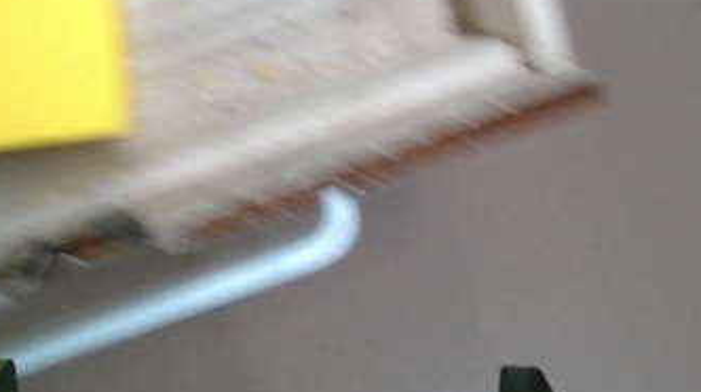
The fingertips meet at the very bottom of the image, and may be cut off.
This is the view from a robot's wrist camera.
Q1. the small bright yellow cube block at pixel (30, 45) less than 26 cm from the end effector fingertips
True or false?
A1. true

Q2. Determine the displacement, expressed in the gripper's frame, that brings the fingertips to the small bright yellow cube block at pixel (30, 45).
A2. left: 7.1 cm, up: 6.4 cm, forward: 7.8 cm

